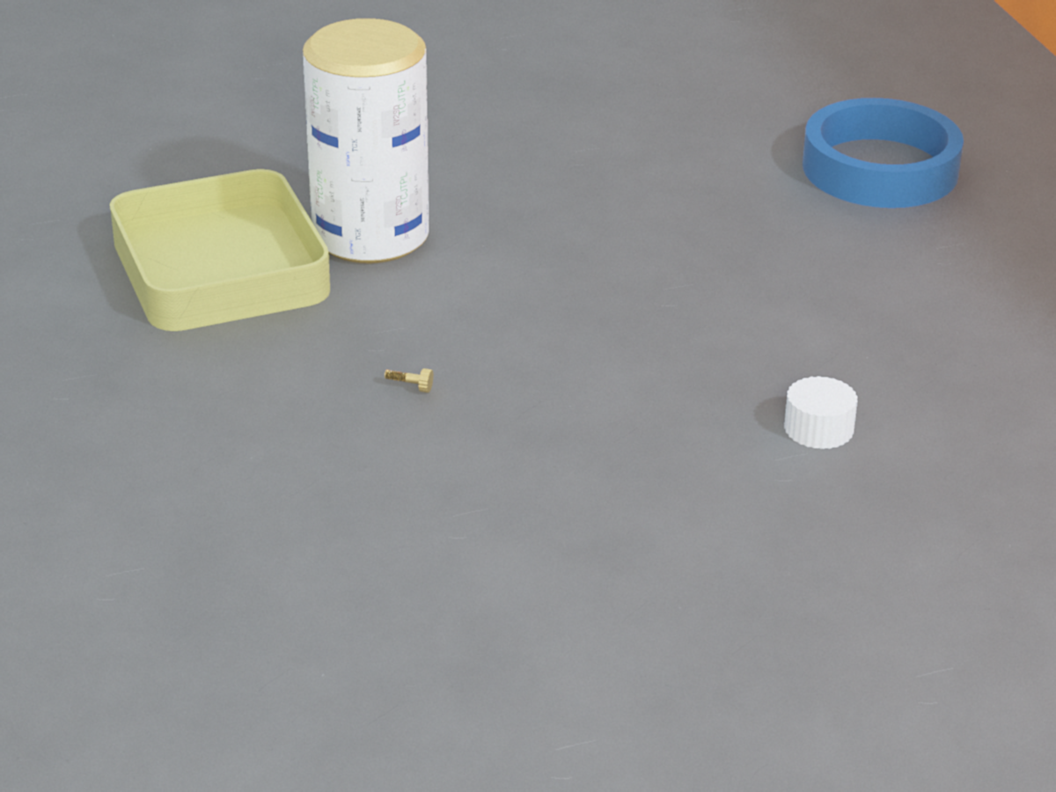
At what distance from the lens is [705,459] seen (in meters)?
1.083

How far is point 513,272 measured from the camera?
122.6 cm

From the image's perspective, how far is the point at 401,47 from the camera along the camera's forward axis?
118.0 cm

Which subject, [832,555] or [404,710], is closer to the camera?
[404,710]

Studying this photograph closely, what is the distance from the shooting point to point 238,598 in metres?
0.992

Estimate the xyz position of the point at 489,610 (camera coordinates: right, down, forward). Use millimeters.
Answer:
(-17, 96, 988)

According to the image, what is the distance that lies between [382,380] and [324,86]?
0.539 feet

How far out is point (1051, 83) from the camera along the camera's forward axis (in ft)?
4.676

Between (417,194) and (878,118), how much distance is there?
0.312 meters

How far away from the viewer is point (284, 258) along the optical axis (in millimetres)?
1229

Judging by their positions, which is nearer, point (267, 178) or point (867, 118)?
point (267, 178)

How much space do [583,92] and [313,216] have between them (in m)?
0.250

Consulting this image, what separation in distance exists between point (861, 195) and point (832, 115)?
7.2 cm

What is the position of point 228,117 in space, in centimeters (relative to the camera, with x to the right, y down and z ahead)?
(-18.7, -17.4, 137.3)

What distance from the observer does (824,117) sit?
52.38 inches

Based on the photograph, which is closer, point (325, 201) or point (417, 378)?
point (417, 378)

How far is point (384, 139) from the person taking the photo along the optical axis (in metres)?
1.184
